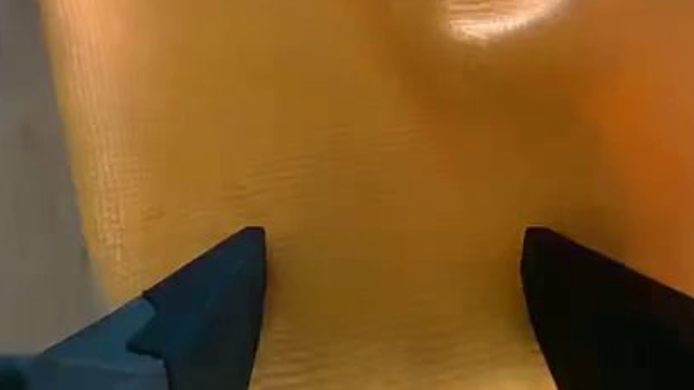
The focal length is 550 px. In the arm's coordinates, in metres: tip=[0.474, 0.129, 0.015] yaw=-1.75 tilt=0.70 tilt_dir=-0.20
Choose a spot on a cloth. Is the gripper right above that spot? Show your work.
Cloth: pixel (412, 54)
Where the gripper would land: (404, 261)
Offset right in the picture ≈ 0.002 m
Offset up in the picture ≈ 0.049 m
Picture right, in the arm's axes = (cos(yaw), sin(yaw)) = (cos(-1.75), sin(-1.75)) = (-0.178, -0.984)
Picture up, in the arm's axes = (-sin(yaw), cos(yaw)) = (0.984, -0.178)
Move = offset right × picture right + offset up × picture up = 0.002 × (-0.178, -0.984) + 0.049 × (0.984, -0.178) = (0.048, -0.011) m
New position = tip + move = (0.474, 0.129) + (0.048, -0.011) = (0.522, 0.118) m
Distance to move = √(0.048² + (-0.011)²) = 0.049 m
Lined up (within 0.02 m)? 0.049 ≥ 0.02, so no
